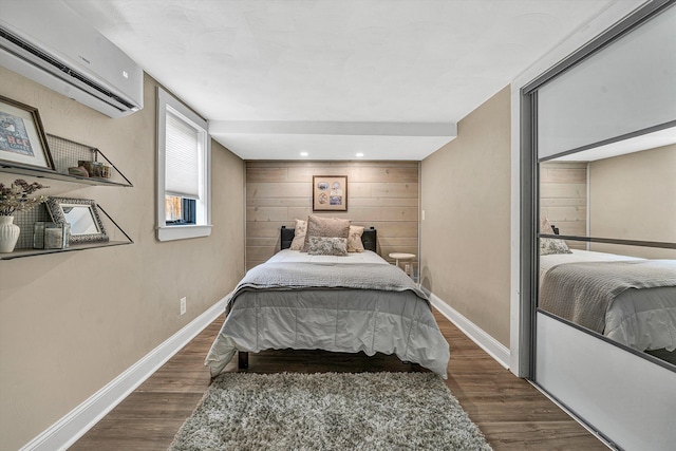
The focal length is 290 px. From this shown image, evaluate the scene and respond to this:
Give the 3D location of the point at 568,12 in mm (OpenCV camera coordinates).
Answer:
(1192, -1102, 1500)

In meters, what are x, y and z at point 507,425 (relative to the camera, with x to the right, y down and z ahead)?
(0.97, 1.15, 1.67)

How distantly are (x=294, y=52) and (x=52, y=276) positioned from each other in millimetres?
1832

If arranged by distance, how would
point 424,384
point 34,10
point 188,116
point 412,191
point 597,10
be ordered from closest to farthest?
1. point 34,10
2. point 597,10
3. point 424,384
4. point 188,116
5. point 412,191

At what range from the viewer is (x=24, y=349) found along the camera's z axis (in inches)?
52.4

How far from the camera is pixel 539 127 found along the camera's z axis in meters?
2.00

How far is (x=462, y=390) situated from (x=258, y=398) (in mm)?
1370

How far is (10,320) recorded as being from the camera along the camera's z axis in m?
1.28

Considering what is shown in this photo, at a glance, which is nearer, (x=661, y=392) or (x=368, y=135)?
(x=661, y=392)

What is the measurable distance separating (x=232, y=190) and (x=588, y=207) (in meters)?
3.72

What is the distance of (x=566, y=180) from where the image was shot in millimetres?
1792

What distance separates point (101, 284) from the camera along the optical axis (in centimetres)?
177

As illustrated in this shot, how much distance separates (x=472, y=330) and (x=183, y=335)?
2.73 meters

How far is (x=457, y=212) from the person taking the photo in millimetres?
3197

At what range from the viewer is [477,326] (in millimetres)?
2764

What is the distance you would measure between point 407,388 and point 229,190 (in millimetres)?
3123

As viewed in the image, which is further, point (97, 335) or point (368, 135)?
point (368, 135)

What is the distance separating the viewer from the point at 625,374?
143 centimetres

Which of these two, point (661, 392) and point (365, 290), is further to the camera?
point (365, 290)

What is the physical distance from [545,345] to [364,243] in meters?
2.69

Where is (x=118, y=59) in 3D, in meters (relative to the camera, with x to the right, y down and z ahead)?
(-1.29, -0.98, 1.71)

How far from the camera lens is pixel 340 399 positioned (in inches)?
72.4

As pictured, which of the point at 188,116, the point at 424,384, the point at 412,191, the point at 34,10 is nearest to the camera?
the point at 34,10
